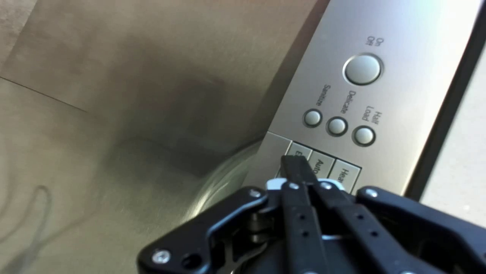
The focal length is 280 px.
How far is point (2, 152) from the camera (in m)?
0.65
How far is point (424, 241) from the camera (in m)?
0.10
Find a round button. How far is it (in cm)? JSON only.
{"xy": [363, 67], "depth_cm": 18.3}
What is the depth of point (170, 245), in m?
0.09
